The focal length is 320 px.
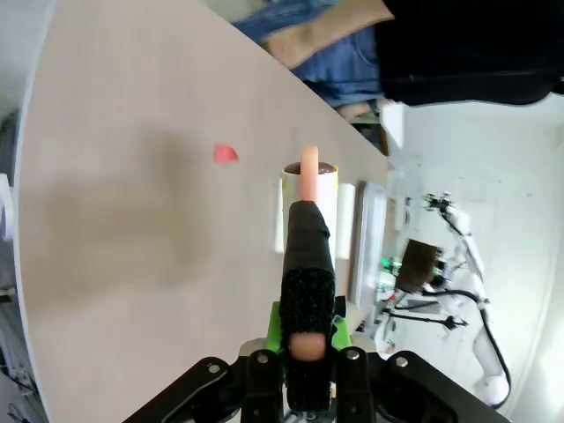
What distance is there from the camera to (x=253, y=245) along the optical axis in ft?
1.32

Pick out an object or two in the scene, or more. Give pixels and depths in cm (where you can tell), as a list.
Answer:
- lint roller (327, 210)
- pink scrap (226, 154): 33.8 cm

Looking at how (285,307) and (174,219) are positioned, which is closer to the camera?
(285,307)

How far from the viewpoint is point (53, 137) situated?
168 mm

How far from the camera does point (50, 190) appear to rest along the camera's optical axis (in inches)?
6.76

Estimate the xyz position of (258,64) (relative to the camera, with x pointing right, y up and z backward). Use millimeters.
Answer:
(-29, 190, -371)

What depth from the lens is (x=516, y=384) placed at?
2.95 meters

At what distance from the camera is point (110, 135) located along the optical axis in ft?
0.69

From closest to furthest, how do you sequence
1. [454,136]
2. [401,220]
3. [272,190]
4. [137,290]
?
[137,290]
[272,190]
[401,220]
[454,136]

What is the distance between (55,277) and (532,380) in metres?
4.45

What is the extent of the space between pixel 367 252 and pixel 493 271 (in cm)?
333.9

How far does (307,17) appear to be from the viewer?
1.801ft

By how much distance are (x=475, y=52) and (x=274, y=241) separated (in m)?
0.52

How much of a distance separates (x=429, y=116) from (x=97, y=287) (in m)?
4.30

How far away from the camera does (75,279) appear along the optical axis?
0.19m

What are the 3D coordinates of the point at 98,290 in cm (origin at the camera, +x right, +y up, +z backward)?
(-13.9, -5.6, -21.1)

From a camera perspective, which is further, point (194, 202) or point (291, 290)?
point (194, 202)

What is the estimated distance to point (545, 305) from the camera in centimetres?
282.7
